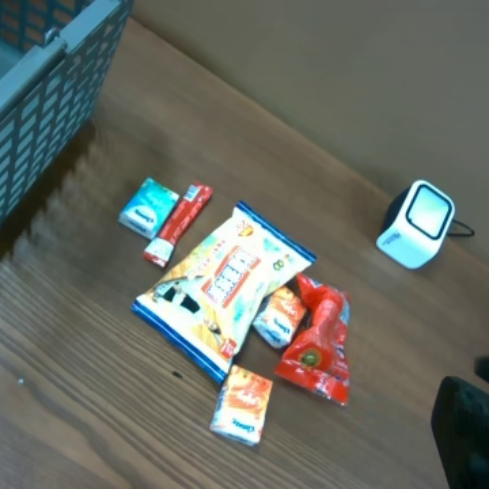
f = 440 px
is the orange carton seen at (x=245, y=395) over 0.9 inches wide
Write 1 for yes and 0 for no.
1

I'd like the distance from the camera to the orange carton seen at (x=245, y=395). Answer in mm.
500 millimeters

